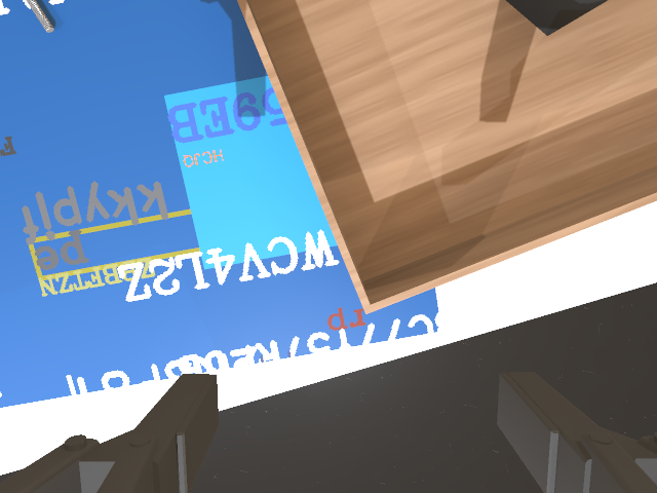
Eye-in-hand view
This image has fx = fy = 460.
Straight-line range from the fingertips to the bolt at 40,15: 23.2 centimeters.
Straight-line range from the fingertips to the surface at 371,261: 10.4 centimeters.
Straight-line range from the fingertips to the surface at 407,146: 13.5 centimeters.
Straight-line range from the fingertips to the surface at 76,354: 18.4 centimeters.
